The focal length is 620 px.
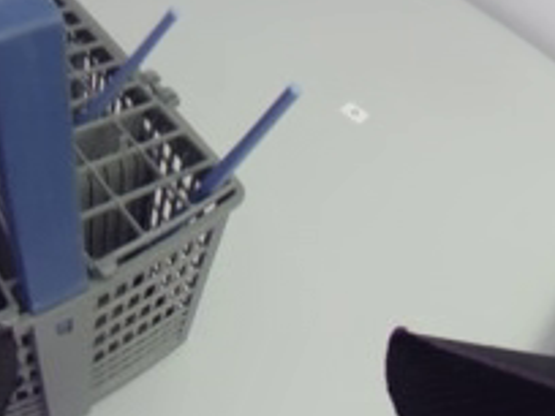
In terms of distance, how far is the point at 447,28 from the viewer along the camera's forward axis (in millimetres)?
556

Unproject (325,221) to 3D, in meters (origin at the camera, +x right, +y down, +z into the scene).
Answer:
(0.029, 0.008, 0.371)

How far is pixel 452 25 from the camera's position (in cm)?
56.5

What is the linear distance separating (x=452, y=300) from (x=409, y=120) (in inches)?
5.98

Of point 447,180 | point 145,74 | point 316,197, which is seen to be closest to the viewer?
point 145,74

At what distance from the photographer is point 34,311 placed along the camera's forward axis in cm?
16.3

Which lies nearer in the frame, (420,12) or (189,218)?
(189,218)

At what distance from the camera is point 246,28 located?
0.48 m

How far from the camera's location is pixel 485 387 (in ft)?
0.25

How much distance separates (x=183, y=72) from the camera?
425 mm

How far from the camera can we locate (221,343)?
304mm

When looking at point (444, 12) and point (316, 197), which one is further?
point (444, 12)

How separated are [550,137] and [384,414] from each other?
1.010ft

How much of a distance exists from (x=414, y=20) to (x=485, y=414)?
1.726 feet

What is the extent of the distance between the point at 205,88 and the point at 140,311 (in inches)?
9.15

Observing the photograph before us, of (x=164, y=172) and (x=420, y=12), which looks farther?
(x=420, y=12)

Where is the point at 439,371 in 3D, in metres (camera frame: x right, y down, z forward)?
(0.024, 0.024, 0.088)

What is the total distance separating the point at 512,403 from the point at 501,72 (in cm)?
51.8

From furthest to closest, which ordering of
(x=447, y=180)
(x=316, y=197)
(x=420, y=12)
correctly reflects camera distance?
(x=420, y=12) > (x=447, y=180) > (x=316, y=197)

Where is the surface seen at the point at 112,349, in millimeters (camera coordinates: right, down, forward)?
(-62, 55, 228)

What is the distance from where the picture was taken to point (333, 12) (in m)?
0.52

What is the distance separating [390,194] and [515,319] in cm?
11.4

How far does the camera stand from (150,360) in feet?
0.90
